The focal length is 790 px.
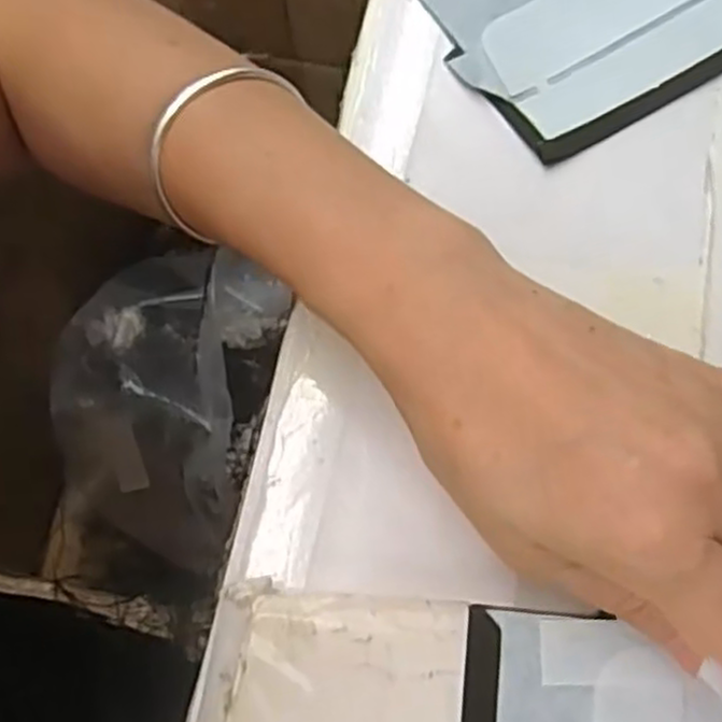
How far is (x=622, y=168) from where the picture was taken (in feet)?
1.017

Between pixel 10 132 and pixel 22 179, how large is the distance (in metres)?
0.259

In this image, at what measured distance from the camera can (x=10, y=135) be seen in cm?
31.2

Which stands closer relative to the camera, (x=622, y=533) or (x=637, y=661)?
(x=622, y=533)

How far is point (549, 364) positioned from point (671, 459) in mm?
41

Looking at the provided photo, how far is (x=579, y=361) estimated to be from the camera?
0.680 feet

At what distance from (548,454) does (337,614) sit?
85mm

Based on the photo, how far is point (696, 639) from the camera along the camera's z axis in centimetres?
18.1

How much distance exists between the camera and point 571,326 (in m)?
0.216

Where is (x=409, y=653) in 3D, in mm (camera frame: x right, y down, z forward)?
(15, 86, 227)

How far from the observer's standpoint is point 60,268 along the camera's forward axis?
58.7 centimetres

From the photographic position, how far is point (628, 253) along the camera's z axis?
11.52 inches

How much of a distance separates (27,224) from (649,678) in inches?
19.70

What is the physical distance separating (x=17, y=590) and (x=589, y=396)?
238 mm

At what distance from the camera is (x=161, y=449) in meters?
0.596

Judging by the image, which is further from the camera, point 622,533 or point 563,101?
point 563,101

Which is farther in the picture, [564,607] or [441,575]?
[441,575]

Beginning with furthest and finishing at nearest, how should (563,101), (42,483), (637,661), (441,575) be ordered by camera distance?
(42,483) > (563,101) > (441,575) > (637,661)

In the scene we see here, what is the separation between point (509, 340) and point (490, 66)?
167 mm

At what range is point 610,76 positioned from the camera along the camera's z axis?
323 millimetres

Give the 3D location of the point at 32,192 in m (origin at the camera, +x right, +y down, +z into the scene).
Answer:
(-0.213, -0.111, 0.558)

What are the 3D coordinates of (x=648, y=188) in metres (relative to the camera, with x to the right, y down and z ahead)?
(0.115, -0.068, 0.304)

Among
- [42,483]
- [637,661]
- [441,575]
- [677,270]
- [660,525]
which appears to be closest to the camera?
[660,525]
